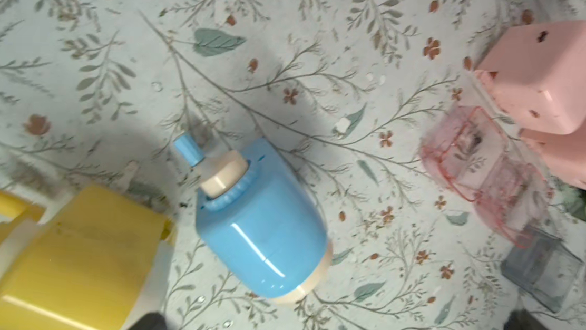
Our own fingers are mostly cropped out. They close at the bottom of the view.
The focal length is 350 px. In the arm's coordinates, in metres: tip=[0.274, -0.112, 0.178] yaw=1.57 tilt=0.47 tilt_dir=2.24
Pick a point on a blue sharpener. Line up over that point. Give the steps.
Blue sharpener: at (263, 222)
Where the gripper would land: (279, 203)
Gap right in the picture ≈ -0.009 m
Gap up in the picture ≈ -0.006 m
Picture right, in the arm's axes = (cos(yaw), sin(yaw)) = (cos(1.57), sin(1.57)) = (0.001, 1.000)
Picture up, in the arm's axes = (-sin(yaw), cos(yaw)) = (-1.000, 0.001)
Move = gap right × picture right + gap up × picture up = -0.009 × (0.001, 1.000) + (-0.006) × (-1.000, 0.001) = (0.006, -0.009) m
New position = tip + move = (0.274, -0.112) + (0.006, -0.009) = (0.280, -0.121) m
Length of the move = √(0.006² + (-0.009)²) = 0.011 m
Lined up before the move (within 0.02 m)? 0.011 < 0.02, so yes
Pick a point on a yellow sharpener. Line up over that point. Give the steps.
Yellow sharpener: at (67, 261)
Where the gripper would land: (279, 203)
Gap right in the picture ≈ -0.092 m
Gap up in the picture ≈ -0.013 m
Picture right, in the arm's axes = (cos(yaw), sin(yaw)) = (cos(1.57), sin(1.57)) = (0.001, 1.000)
Picture up, in the arm's axes = (-sin(yaw), cos(yaw)) = (-1.000, 0.001)
Move = gap right × picture right + gap up × picture up = -0.092 × (0.001, 1.000) + (-0.013) × (-1.000, 0.001) = (0.013, -0.092) m
New position = tip + move = (0.274, -0.112) + (0.013, -0.092) = (0.287, -0.204) m
Length of the move = √(0.013² + (-0.092)²) = 0.093 m
Lined up before the move (within 0.02 m)? 0.093 ≥ 0.02, so no
